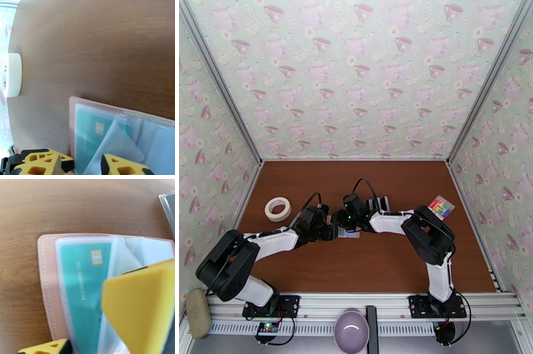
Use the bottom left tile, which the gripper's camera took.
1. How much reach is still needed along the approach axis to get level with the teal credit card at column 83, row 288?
About 25 millimeters.
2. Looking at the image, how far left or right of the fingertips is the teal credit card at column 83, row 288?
Left: 17 millimeters.
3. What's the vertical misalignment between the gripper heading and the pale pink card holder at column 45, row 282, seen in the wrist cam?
Up: 42 millimeters.
